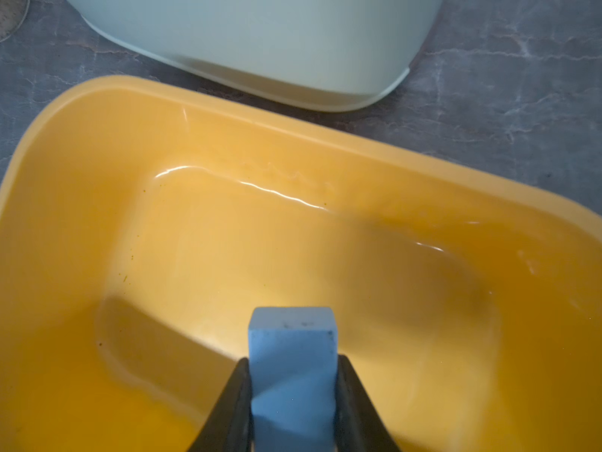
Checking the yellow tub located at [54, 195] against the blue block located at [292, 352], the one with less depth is the blue block.
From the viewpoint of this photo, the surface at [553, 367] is 10.1 cm away.
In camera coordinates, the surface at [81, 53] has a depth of 18.5 cm.
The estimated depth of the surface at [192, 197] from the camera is 15.7 cm.
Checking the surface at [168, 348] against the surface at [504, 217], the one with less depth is the surface at [504, 217].
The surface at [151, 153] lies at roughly 14.6 cm from the camera.
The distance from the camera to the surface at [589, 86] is 13.9 cm.
